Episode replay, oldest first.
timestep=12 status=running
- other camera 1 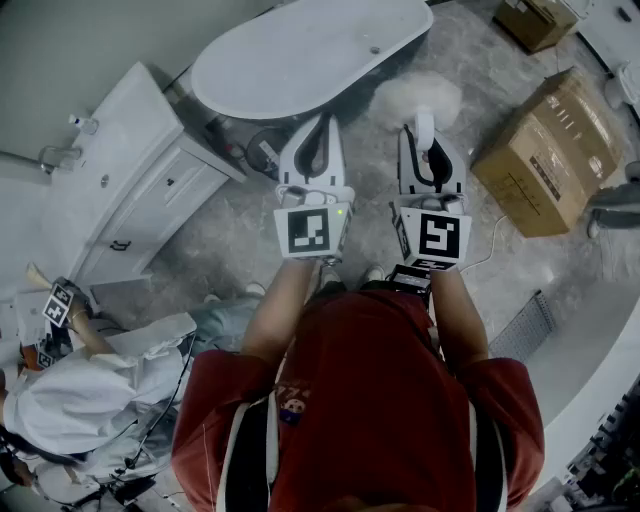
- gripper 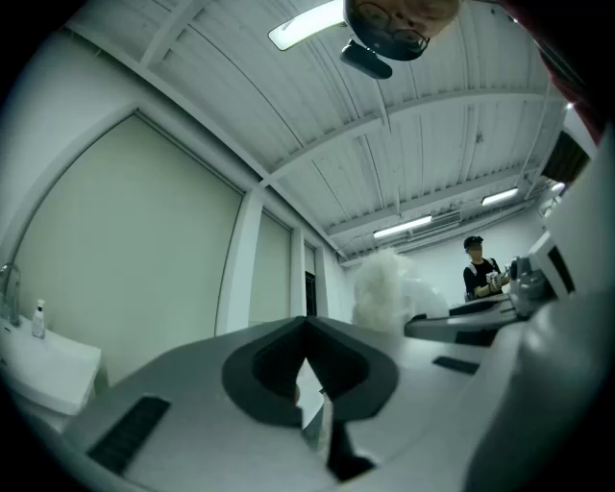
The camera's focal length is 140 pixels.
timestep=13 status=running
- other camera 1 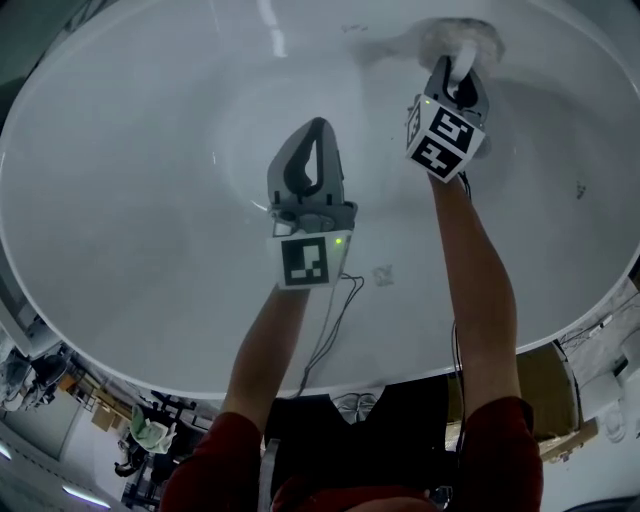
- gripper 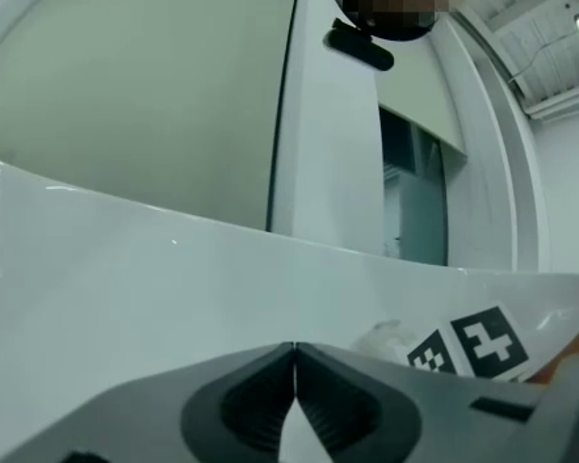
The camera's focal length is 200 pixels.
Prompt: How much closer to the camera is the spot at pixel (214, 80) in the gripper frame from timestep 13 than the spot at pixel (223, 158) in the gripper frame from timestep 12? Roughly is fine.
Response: 0.8 m

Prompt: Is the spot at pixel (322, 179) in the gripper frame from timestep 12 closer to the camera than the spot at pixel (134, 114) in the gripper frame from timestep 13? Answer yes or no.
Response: No

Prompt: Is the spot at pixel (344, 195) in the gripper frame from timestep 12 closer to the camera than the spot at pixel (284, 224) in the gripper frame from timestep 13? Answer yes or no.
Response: No

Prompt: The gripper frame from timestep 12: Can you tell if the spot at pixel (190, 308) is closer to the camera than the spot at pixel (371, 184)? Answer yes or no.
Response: Yes

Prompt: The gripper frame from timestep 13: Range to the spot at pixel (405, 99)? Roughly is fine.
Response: 0.7 m

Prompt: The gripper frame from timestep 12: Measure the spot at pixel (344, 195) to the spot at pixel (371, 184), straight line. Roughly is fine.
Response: 0.4 m

